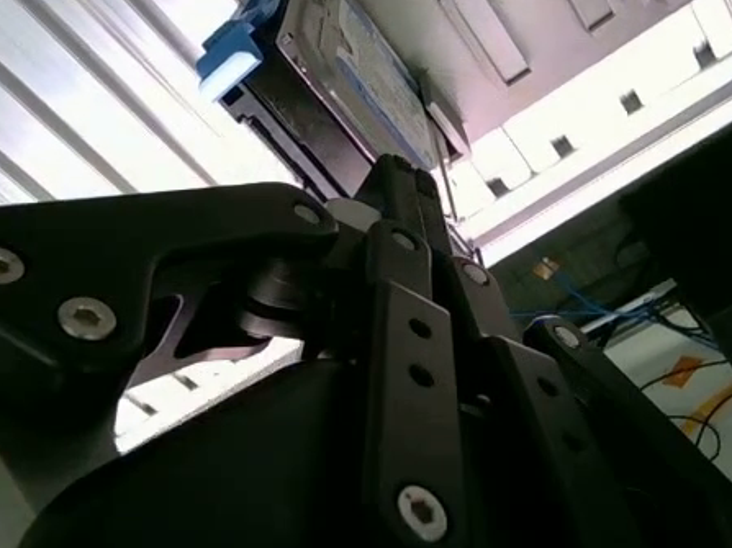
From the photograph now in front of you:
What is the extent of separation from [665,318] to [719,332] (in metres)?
0.294

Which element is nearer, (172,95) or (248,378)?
(172,95)

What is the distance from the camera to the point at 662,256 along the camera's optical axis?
1231 millimetres

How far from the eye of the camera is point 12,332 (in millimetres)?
68

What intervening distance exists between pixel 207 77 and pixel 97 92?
0.199 meters

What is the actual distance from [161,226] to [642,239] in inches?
54.96

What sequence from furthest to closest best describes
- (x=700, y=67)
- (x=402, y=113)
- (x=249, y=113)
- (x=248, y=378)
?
(x=248, y=378) → (x=700, y=67) → (x=402, y=113) → (x=249, y=113)

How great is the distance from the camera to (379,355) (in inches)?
3.37

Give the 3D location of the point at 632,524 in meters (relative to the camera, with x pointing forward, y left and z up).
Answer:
(0.077, -0.031, -0.029)

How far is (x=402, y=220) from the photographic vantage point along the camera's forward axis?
0.134 metres

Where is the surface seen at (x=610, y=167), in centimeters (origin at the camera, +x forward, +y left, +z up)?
(35.2, -13.3, 5.8)

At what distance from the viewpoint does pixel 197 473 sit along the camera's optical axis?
2.63 inches

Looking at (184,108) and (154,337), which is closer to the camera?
(154,337)

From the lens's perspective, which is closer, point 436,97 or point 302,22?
point 302,22

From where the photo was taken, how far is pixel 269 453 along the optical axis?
7.3cm

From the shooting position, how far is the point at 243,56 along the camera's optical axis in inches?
5.73

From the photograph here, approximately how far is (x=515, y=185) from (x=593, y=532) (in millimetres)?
300

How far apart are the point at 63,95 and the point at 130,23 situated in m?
0.054

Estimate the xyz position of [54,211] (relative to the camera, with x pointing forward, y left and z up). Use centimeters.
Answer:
(8.5, 4.2, 0.8)

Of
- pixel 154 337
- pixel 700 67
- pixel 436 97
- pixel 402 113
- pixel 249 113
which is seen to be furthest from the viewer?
pixel 700 67

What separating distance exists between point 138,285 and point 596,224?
1378mm

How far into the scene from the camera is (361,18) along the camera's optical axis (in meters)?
0.266

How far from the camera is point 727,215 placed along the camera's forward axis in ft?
3.783
